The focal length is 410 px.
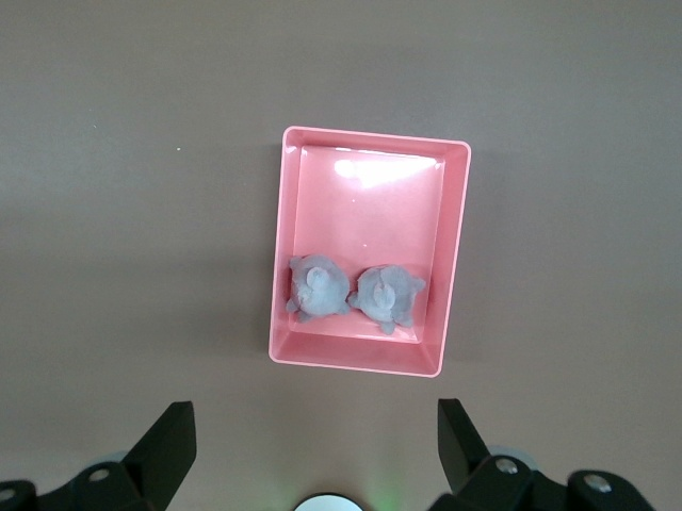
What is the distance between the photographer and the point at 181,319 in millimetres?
675

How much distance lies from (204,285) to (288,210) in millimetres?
199

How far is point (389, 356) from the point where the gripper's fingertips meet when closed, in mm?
473

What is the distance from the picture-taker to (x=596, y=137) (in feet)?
1.985

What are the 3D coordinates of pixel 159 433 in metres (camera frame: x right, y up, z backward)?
(-0.056, -0.054, -0.124)

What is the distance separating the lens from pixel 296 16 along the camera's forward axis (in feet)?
1.936

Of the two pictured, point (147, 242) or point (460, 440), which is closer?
point (460, 440)

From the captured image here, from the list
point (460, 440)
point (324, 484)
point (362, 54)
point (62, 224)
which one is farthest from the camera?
point (324, 484)

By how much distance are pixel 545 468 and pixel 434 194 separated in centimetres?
50.9

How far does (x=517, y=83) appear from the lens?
0.596m

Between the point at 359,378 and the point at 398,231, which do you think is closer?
the point at 398,231

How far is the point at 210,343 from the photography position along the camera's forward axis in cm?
68.0

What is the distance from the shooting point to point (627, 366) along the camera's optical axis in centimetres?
66.4

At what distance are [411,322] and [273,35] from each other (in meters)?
0.473

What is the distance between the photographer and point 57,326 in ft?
2.242

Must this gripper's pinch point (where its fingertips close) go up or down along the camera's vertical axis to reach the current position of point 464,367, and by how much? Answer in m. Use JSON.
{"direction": "down", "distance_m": 0.122}

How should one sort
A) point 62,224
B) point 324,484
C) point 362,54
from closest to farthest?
point 362,54 → point 62,224 → point 324,484

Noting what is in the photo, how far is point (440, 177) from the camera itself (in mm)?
623

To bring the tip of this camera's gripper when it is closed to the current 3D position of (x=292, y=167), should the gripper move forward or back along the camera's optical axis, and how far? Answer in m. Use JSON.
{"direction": "forward", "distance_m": 0.419}

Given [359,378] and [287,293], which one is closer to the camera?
[287,293]

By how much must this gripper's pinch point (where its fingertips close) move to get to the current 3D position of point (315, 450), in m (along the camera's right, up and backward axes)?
(-0.037, -0.274, -0.544)

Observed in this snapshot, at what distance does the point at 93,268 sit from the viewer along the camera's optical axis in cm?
66.5

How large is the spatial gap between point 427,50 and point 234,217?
379 mm

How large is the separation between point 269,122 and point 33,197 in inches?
15.57

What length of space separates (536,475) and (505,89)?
0.609 m

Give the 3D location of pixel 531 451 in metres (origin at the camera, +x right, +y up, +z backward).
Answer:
(0.319, -0.332, -0.696)

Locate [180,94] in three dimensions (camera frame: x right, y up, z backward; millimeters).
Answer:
(-244, 245, -614)
